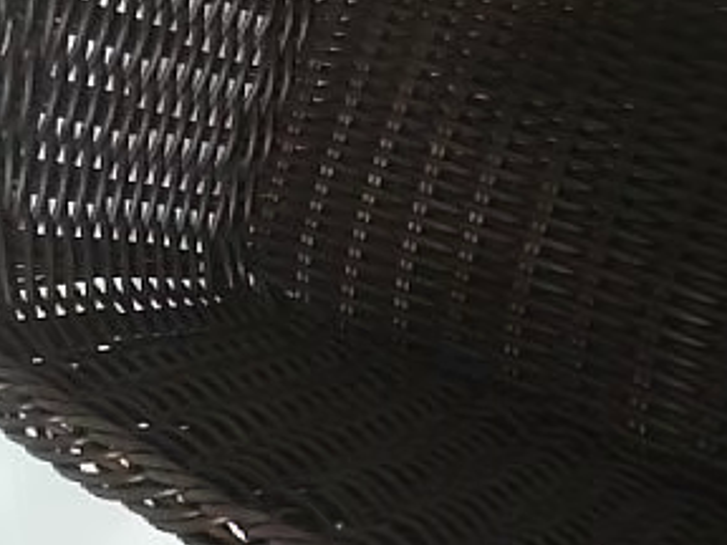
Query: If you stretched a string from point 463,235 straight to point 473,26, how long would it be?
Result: about 61 mm
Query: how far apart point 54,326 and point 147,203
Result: about 50 mm
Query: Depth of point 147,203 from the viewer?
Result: about 389 mm
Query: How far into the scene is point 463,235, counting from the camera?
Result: about 360 mm
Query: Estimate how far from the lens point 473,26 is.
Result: about 370 mm
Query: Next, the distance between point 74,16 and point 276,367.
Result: about 109 mm
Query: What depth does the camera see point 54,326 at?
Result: about 358 mm
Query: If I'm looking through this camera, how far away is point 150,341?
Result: about 358 mm
